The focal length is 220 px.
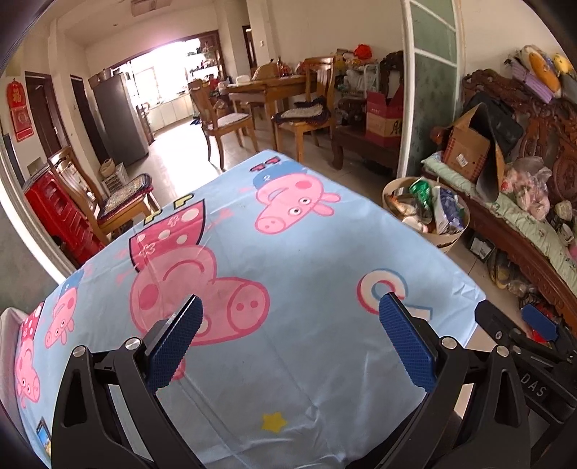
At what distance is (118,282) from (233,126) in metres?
2.064

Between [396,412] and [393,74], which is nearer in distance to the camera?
[396,412]

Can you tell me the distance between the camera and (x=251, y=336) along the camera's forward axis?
25.7 centimetres

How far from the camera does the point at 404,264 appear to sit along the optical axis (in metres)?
0.300

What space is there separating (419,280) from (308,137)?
246.8cm

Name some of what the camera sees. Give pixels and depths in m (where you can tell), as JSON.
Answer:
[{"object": "blue cartoon-pig tablecloth", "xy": [289, 253], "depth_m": 0.342}, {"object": "red crate", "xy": [54, 213]}, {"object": "table", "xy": [274, 94], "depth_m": 1.842}]

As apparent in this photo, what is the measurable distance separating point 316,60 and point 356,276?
2050 mm

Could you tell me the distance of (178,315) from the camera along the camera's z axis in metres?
0.087

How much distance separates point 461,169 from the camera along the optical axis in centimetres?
87.0

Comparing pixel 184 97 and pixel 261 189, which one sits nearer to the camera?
pixel 261 189

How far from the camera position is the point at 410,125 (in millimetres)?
861

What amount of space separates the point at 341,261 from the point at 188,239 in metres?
0.281

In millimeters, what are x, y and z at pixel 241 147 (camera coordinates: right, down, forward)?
(-604, -1118, 2552)

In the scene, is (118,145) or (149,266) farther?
(118,145)

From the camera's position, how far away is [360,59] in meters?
1.432

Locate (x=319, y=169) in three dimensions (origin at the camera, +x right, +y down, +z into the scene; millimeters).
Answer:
(259, -598, 1886)

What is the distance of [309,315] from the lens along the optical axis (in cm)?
27.0

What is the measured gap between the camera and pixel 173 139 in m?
3.632
